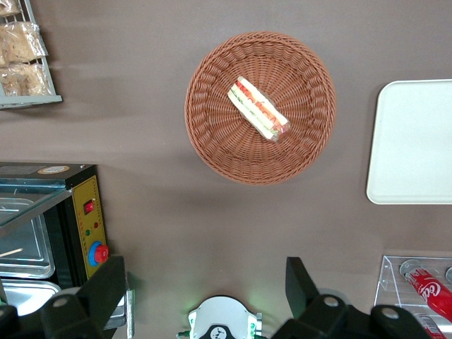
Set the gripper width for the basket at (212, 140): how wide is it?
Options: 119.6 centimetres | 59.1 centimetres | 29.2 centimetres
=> 29.2 centimetres
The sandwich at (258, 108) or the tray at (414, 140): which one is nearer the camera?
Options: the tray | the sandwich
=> the sandwich
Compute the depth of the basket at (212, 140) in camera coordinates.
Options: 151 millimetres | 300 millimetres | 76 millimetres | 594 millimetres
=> 594 millimetres
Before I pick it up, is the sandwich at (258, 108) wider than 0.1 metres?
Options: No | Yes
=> No
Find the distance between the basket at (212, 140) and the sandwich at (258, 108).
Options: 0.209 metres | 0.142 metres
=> 0.142 metres
